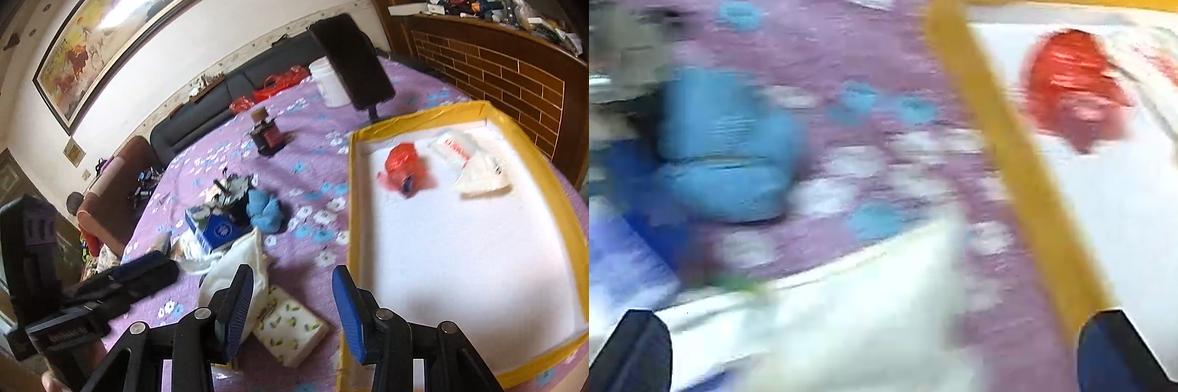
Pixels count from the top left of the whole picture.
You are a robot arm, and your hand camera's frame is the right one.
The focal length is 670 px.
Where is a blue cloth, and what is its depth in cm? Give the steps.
Position in the image: (722, 149)
Edge pixels: (731, 71), (731, 225)
Apparent size = 225 − 71 = 154 px
True size ≈ 5.9 cm
Distance = focal length × true size / apparent size = 670 × 5.9 / 154 = 25.7 cm
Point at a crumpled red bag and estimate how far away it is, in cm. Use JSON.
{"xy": [1070, 78], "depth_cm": 33.6}
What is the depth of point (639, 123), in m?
0.24
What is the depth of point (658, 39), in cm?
25.0
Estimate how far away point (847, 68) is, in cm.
34.5
